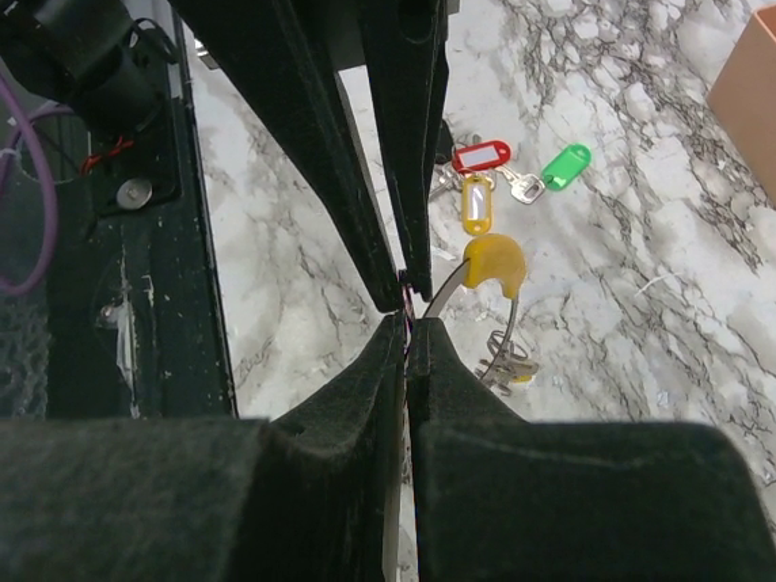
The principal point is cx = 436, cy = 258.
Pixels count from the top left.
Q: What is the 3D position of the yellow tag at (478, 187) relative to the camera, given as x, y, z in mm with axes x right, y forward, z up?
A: 32, 412, 55
